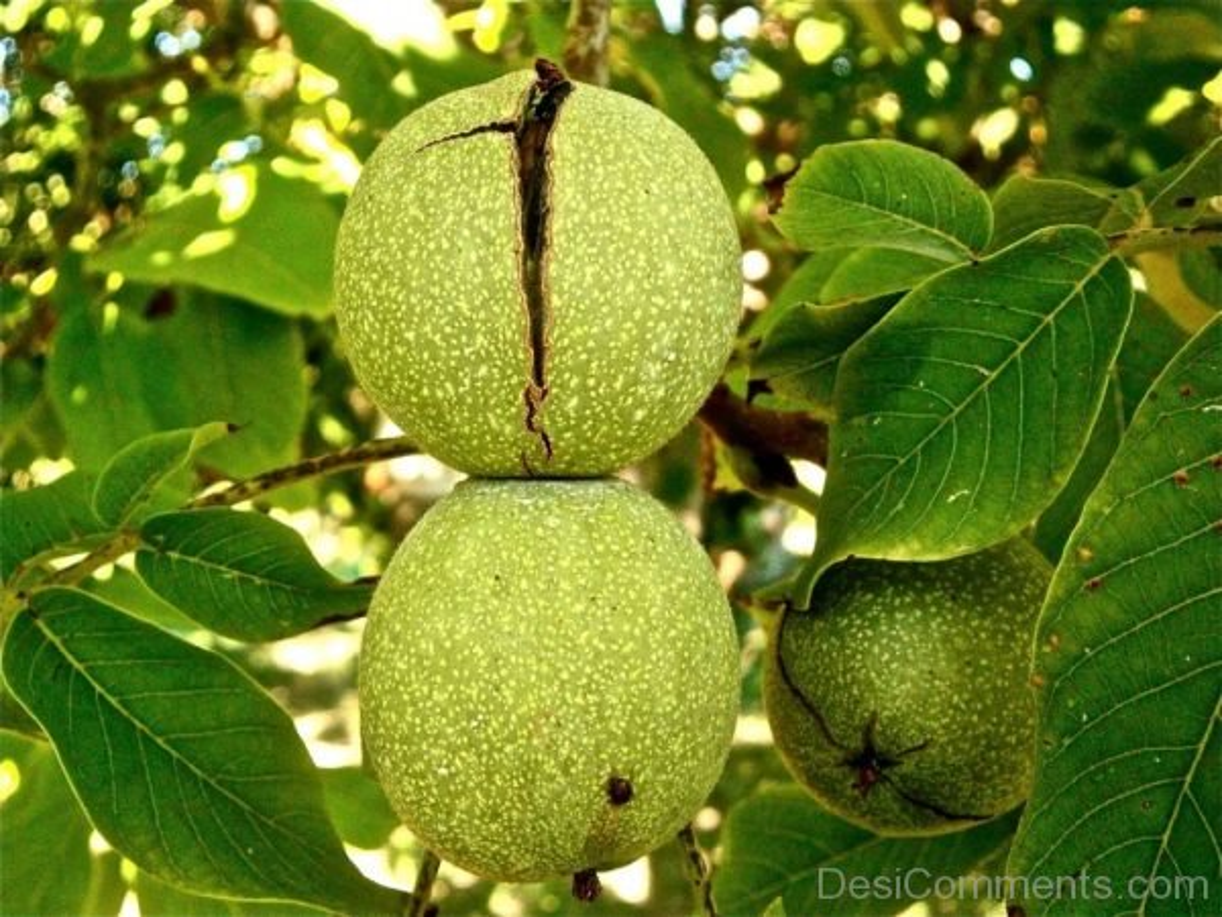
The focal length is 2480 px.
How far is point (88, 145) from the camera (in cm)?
45.3
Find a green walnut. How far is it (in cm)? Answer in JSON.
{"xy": [536, 280], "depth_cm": 28.2}
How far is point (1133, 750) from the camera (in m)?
0.274
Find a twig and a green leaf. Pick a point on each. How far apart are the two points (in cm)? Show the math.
Twig: at (306, 471), depth ≈ 34.0 cm
Green leaf: at (970, 402), depth ≈ 29.9 cm
Difference in the image plane ≈ 8.5 cm
Depth difference = 34.0 - 29.9 = 4.1 cm
Total distance = √(difference in the image plane² + depth difference²) = √(8.5² + 4.1²) = 9.4 cm
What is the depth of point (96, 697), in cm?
31.3
